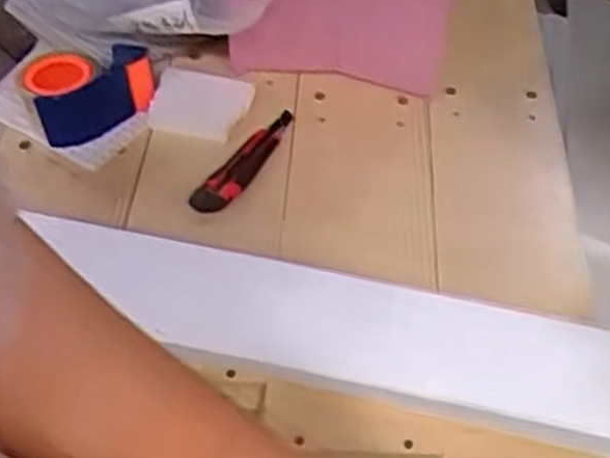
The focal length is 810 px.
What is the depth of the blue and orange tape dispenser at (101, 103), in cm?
91.4
